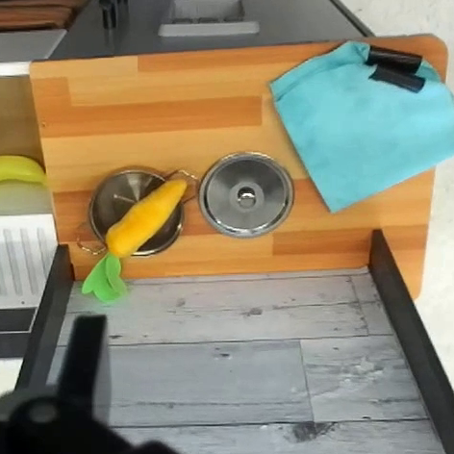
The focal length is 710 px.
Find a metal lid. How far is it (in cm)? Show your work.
Pixel: (245, 195)
Endpoints: (198, 194), (292, 194)
Size in the image = 292 - 198 = 94 px
Physical size ≈ 9.6 cm
Distance from the camera = focal length · physical size / size in the image = 710 · 9.6 / 94 = 72.5 cm
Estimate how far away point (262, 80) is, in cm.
67.4
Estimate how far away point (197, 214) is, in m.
0.741
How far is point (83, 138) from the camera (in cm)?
70.9
